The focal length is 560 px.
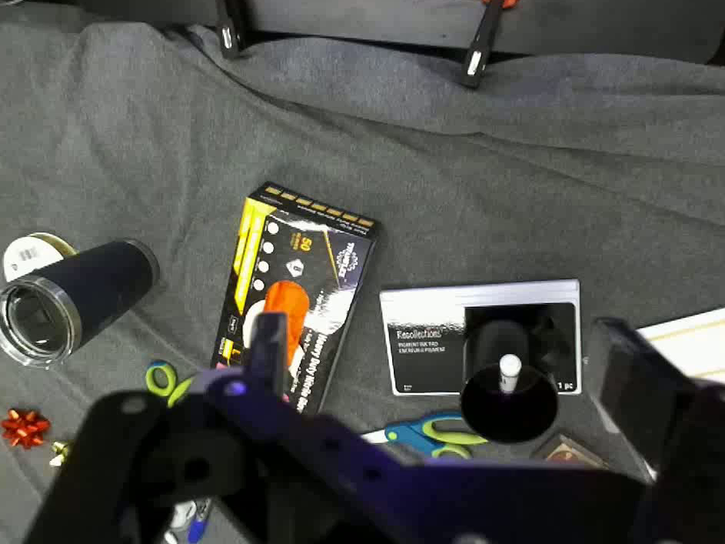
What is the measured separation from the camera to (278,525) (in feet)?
0.321

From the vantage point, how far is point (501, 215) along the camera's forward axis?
575mm

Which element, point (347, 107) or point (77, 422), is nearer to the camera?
point (347, 107)

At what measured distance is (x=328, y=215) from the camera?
0.582 m

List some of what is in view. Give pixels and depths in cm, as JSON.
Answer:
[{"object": "white marker", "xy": [510, 372], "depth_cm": 45.6}]

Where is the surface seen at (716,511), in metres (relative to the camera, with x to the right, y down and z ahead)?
(0.048, 0.032, 0.078)

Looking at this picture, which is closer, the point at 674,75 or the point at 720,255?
the point at 674,75

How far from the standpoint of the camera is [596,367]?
161 mm

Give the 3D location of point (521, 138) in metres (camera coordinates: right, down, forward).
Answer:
(0.146, -0.123, 0.527)

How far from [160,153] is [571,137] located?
1.435 feet

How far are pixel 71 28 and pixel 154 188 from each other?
19.4 centimetres

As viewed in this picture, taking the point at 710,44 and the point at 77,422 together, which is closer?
the point at 710,44

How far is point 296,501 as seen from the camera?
0.313 feet

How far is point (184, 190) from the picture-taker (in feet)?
2.118

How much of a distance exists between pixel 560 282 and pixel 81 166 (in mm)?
563

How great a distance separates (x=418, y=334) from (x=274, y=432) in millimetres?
536

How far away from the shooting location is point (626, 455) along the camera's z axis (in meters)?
0.626

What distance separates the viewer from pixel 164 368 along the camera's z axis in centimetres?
73.5
